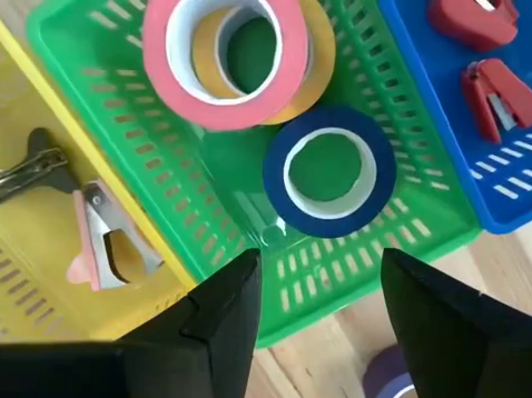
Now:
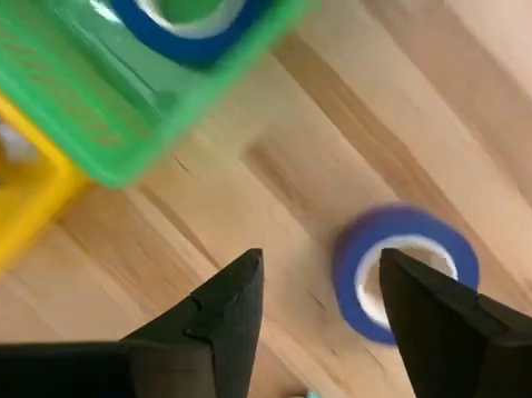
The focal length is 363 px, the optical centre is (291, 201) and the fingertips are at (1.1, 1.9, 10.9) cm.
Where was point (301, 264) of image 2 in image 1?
[342, 366]
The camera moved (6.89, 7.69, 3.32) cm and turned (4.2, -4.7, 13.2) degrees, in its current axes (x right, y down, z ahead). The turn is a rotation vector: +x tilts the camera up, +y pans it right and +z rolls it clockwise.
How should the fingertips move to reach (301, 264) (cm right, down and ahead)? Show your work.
Match in image 1: (342, 366)
Lens distortion: small
Without the rotation = (342, 366) rotated by (-4.2, 4.7, -13.2) degrees = (417, 382)
Shift in y = 382 - 264 = 118 px
Pixels from centre = 382 - 201 = 181 px
Depth = (focal length * move down - pixels from centre * move ahead) / shift = (363 * 7.69 - 181 * 3.32) / 118 = (2791.47 - 600.92) / 118 = 2190.55 / 118 = 18.6 cm
Right of the camera = (x - centre x) * depth / focal length = (301 - 291) * 18.6 / 363 = 0.5 cm
Down from the camera = (y - centre y) * depth / focal length = (264 - 201) * 18.6 / 363 = 3.2 cm
Offset = (right, down, depth) - fingertips = (0.5, 3.2, 18.6) - (1.1, 1.9, 10.9) = (-0.6, 1.3, 7.7) cm
Is that point where the fingertips would close? no
